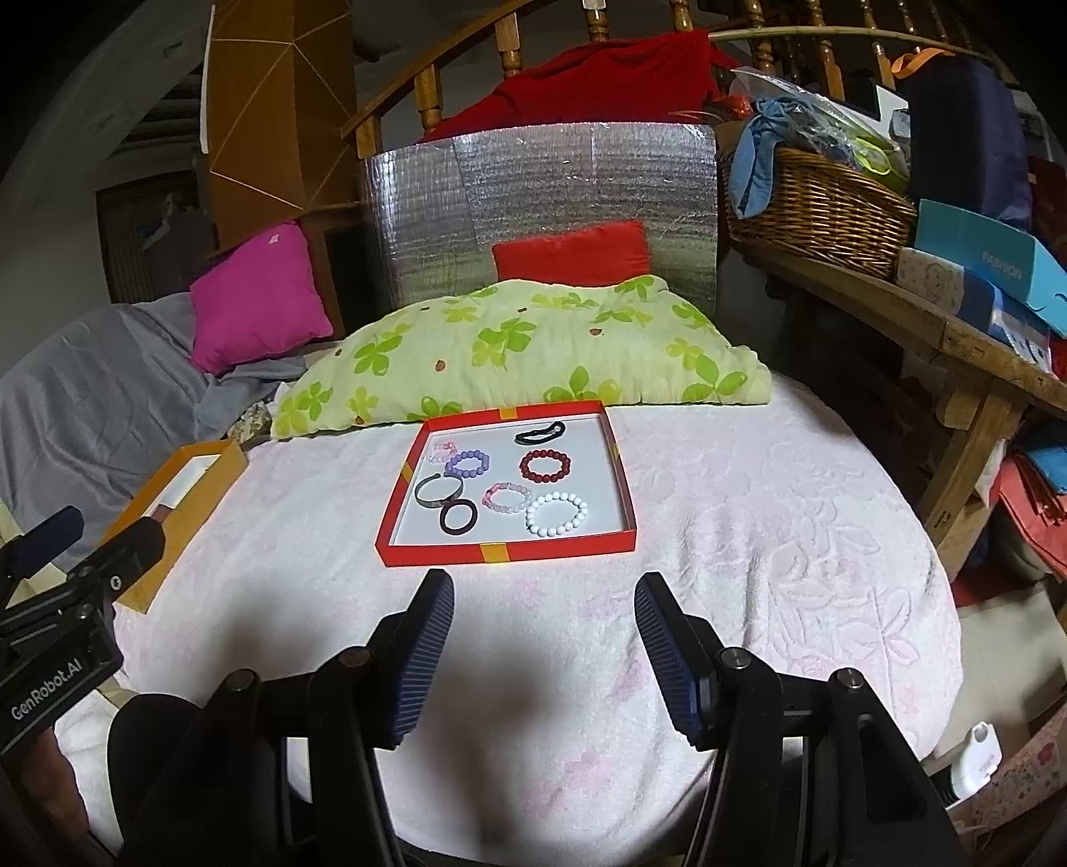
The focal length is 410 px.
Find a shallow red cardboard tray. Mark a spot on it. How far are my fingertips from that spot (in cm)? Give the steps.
Where the fingertips would meet: at (543, 583), depth: about 12.9 cm
Shallow red cardboard tray: at (624, 540), depth: about 38.3 cm
Ahead = object depth - fingertip depth = 38.3 - 12.9 = 25.4 cm
Right of the fingertips: about 7.9 cm
Down from the fingertips: about 3.0 cm
Distance = sqrt(ahead^2 + right^2 + down^2) = sqrt(25.4^2 + 7.9^2 + 3.0^2) = 26.8 cm
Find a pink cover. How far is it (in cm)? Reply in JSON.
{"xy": [257, 305], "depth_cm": 74.9}
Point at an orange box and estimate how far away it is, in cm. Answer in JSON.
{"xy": [198, 489], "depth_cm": 49.6}
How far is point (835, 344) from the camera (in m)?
0.88
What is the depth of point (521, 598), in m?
0.36
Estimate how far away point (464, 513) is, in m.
0.46
